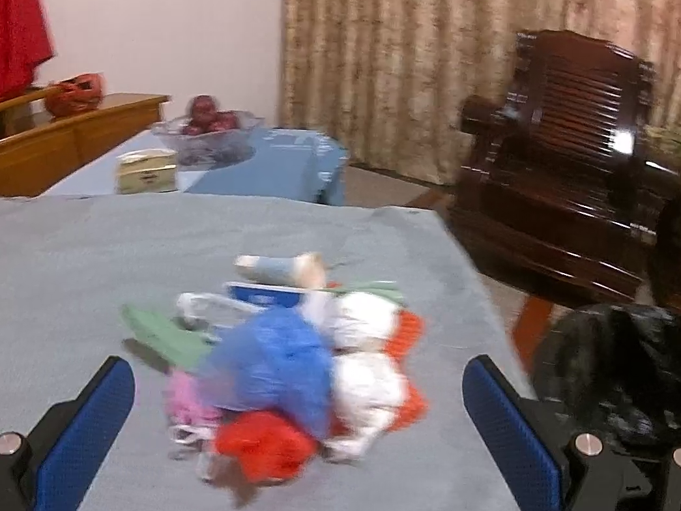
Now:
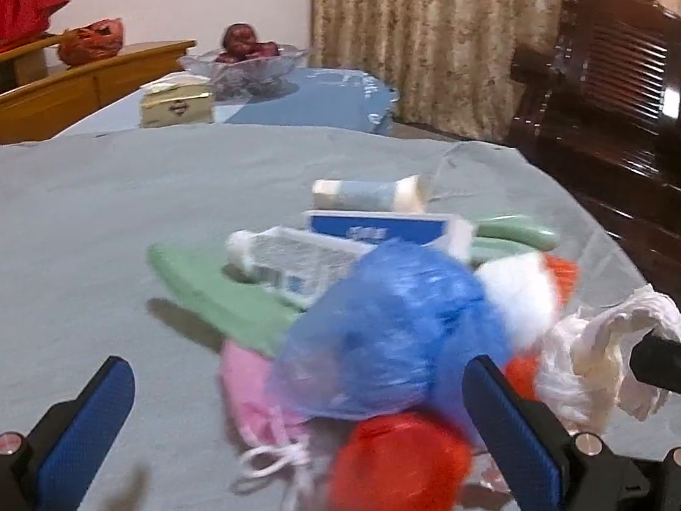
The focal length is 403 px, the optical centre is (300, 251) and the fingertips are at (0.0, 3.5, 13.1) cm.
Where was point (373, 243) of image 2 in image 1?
[264, 306]
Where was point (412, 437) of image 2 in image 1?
[265, 423]
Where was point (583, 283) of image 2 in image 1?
[442, 330]
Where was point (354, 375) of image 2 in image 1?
[236, 385]
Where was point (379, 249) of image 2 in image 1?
[258, 313]
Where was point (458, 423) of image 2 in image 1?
[297, 418]
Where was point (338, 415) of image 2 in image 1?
[228, 407]
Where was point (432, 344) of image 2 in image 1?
[280, 371]
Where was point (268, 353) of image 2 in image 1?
[194, 373]
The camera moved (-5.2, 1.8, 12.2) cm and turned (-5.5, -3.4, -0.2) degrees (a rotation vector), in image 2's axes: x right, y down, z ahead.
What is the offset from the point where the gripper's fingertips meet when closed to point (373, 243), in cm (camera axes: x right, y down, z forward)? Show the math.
Same point in image 1: (264, 306)
Lens distortion: small
With the camera's turn undone = (264, 306) rotated by (5.5, 3.4, 0.2) degrees = (288, 267)
Shift in x = 288 − 373 = -85 px
Pixels from centre = 288 − 300 = -12 px
Depth = (focal length × move right − pixels from centre × move ahead) ÷ shift = (403 × (-5.2) − (-12) × 12.2) ÷ (-85) = (-2095.6 − (-146.4)) ÷ (-85) = -1949.2 ÷ (-85) = 22.9 cm
Right of the camera = (x − centre x) × depth ÷ focal length = (373 − 300) × 22.9 ÷ 403 = 4.1 cm
Down from the camera = (y − centre y) × depth ÷ focal length = (243 − 251) × 22.9 ÷ 403 = -0.5 cm
From the fingertips = (right, down, depth) − fingertips = (4.1, -0.5, 22.9) − (0.0, 3.5, 13.1) = (4.1, -4.0, 9.8) cm
Would closing now pinch that exact spot? no
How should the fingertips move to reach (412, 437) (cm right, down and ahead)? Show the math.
Same point in image 1: (265, 423)
Lens distortion: too large to triangulate
Depth by eye ≈ 13.2 cm
Right of the camera ≈ 4.1 cm
Down from the camera ≈ 6.8 cm
From the fingertips = (right, down, depth) − fingertips = (4.1, 6.8, 13.2) − (0.0, 3.5, 13.1) = (4.1, 3.3, 0.1) cm
Would closing now pinch that exact spot? no
